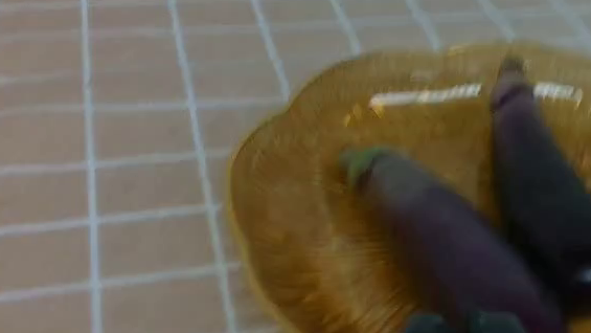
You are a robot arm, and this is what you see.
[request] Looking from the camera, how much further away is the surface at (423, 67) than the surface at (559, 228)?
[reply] 12.3 cm.
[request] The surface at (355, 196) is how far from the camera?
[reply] 40.0 cm.
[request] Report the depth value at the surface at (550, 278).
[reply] 32.0 cm.
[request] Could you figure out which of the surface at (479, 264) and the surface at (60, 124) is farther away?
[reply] The surface at (60, 124).
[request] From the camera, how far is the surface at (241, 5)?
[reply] 54.8 cm.
